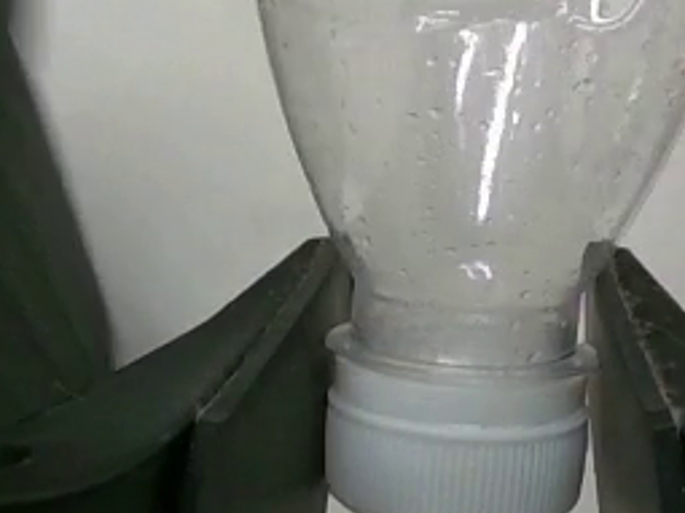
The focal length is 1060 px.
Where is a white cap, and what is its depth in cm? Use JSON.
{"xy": [436, 449], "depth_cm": 11.4}
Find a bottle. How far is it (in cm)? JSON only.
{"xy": [484, 33], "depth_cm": 12.0}
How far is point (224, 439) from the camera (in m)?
0.086
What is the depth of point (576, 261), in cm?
12.5
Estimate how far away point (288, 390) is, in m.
0.110
